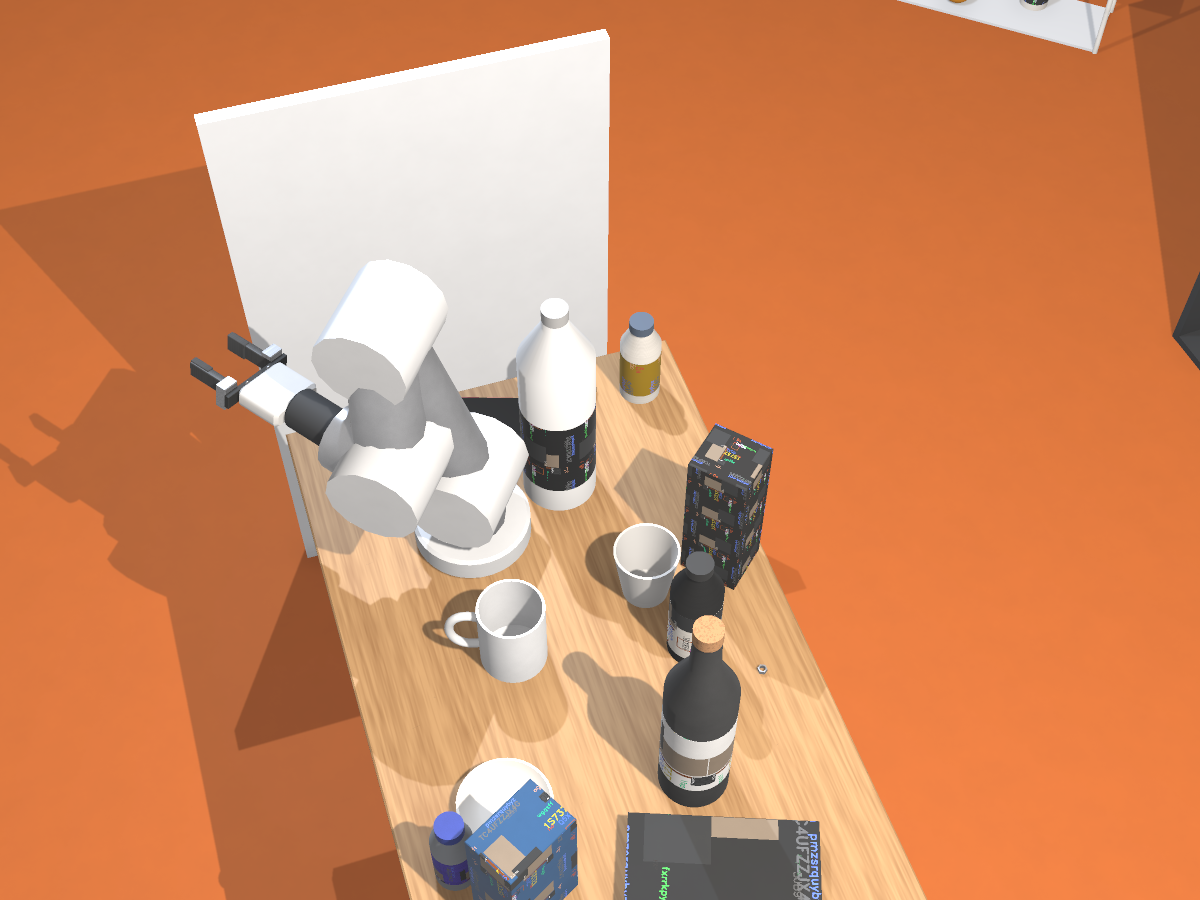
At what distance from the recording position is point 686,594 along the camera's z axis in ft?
5.615

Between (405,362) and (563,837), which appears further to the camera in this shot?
(405,362)

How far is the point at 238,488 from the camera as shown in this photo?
2.765m

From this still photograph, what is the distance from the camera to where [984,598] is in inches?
103.74

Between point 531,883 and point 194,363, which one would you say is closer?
point 531,883

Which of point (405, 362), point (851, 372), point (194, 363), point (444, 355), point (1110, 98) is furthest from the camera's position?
point (1110, 98)

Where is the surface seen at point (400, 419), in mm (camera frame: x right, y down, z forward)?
(-207, -32, 1676)

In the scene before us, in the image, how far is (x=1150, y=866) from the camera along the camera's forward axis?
235.8 centimetres

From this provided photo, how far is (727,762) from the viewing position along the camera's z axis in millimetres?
1657

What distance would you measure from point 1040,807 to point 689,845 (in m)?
0.959

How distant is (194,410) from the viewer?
9.407 feet

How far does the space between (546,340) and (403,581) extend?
13.80 inches

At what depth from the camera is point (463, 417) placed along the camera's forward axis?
68.92 inches

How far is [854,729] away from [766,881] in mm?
892

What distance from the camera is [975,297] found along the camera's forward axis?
9.960 ft

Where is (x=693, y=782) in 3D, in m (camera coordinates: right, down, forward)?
(0.096, 0.341, 1.659)

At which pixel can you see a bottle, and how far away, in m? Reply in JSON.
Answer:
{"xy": [450, 851], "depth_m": 1.583}

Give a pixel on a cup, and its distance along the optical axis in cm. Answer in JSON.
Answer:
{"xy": [646, 560], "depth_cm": 187.0}

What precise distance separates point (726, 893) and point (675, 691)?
22.7 cm
